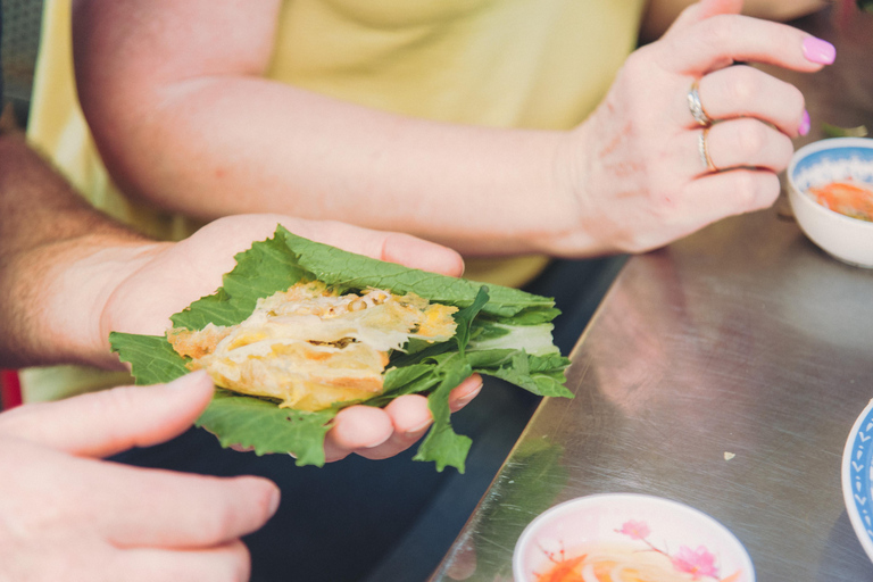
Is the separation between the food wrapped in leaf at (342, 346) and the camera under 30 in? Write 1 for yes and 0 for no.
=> 1
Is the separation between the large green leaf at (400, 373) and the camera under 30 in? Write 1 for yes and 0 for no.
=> 1
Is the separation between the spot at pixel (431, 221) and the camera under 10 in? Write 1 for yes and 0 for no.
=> 0
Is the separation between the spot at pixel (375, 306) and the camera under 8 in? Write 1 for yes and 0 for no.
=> 0
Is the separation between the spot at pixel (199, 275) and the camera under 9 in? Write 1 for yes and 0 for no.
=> 0
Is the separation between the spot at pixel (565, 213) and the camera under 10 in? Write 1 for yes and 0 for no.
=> 0
